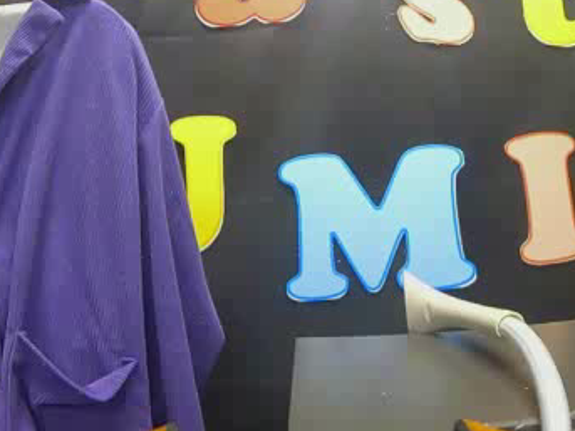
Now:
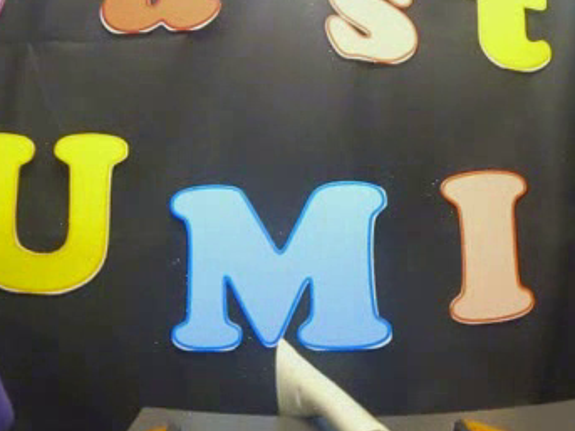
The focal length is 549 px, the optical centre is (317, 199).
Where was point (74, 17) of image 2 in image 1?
[169, 14]
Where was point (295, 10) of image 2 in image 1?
[369, 1]
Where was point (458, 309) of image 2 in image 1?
[527, 252]
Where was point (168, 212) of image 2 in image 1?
[277, 180]
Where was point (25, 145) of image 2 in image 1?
hidden
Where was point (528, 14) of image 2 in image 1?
out of view
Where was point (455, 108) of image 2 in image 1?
[511, 80]
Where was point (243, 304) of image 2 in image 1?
[348, 256]
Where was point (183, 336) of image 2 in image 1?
[296, 288]
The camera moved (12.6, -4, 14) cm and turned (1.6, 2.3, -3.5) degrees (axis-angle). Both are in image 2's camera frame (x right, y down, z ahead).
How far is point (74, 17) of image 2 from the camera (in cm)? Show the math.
Same point in image 1: (169, 14)
Lens distortion: too large to triangulate
Estimated depth ≈ 84.7 cm
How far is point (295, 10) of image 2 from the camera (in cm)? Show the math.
Same point in image 1: (369, 1)
Lens distortion: too large to triangulate
Estimated depth ≈ 90.3 cm
